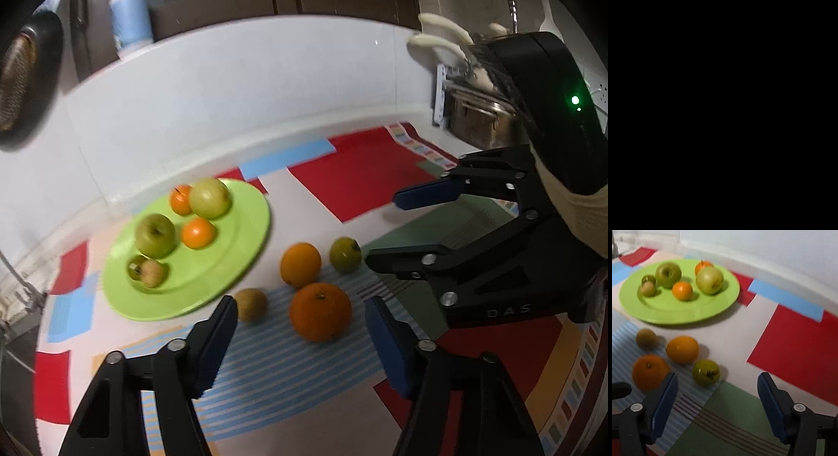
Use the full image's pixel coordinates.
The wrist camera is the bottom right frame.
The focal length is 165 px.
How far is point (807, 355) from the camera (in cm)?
21.4
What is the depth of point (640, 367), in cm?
14.5
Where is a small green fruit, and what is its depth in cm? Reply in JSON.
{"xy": [706, 372], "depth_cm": 15.9}
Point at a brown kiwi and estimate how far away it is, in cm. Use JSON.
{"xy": [646, 338], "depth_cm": 18.4}
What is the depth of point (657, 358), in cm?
15.6
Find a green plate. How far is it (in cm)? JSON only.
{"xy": [722, 304], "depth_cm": 24.7}
